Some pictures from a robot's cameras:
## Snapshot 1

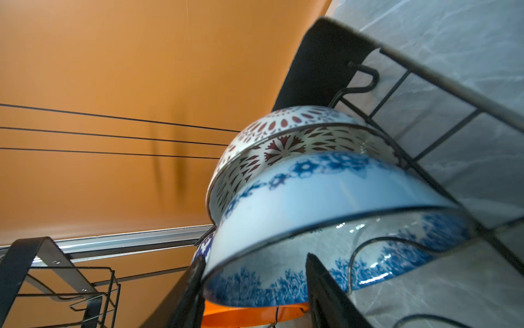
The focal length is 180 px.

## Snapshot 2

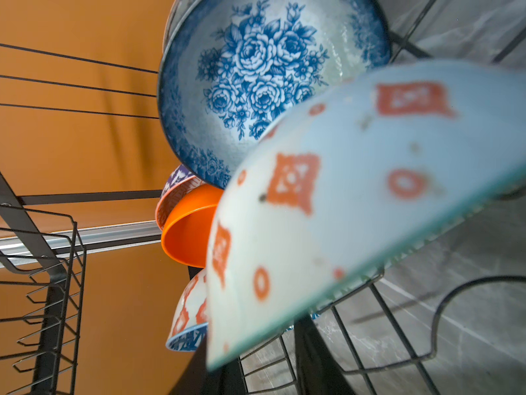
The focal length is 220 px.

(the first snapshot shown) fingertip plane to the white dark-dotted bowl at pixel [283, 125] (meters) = 0.015
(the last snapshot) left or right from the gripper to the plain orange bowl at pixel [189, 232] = left
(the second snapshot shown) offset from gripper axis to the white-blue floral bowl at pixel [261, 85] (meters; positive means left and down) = -0.002, -0.080
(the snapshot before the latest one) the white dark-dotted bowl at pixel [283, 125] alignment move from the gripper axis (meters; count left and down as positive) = -0.013, -0.064
